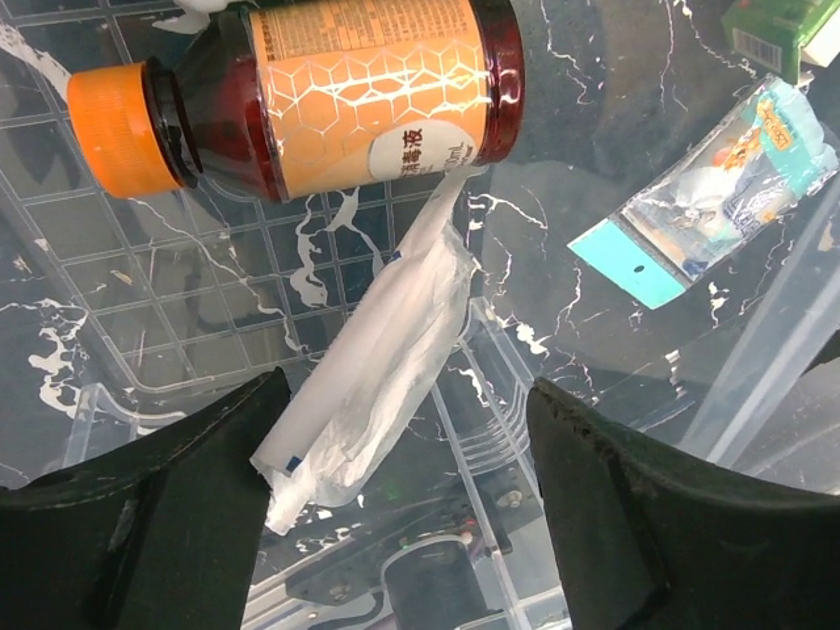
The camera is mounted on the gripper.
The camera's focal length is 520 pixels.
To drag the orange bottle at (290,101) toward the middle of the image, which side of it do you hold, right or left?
right
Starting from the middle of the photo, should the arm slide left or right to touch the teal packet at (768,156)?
right
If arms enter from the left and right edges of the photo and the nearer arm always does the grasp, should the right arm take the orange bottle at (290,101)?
no
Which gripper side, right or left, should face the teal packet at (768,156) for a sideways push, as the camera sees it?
right
